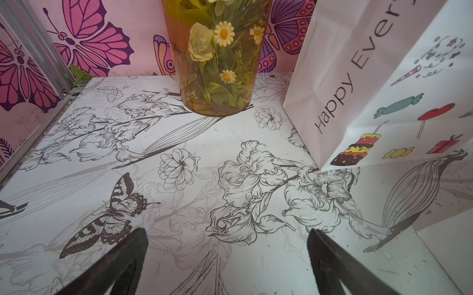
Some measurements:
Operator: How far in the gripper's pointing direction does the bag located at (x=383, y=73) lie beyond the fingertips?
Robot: Approximately 3.2 inches.
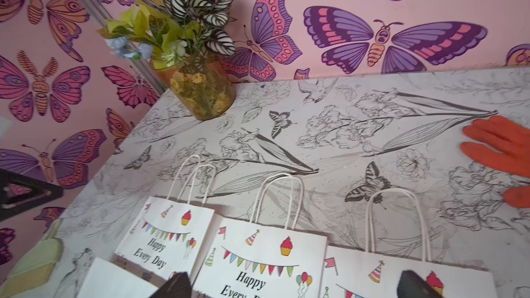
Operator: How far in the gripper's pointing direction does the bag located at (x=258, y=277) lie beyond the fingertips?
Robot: Approximately 6.5 inches.
